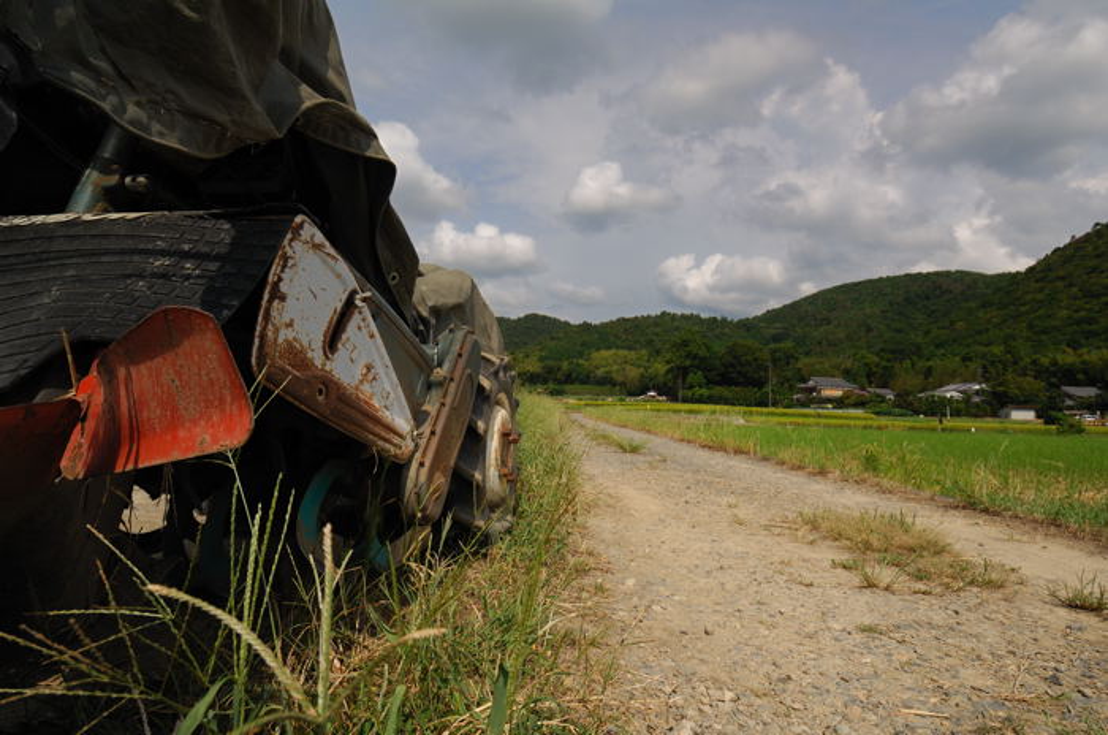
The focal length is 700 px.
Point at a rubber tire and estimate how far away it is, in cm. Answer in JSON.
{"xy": [488, 455], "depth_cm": 219.3}
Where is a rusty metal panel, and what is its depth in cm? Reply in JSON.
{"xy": [328, 344], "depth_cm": 113.9}
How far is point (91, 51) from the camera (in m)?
0.997
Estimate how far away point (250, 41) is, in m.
1.035
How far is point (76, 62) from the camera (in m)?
1.008
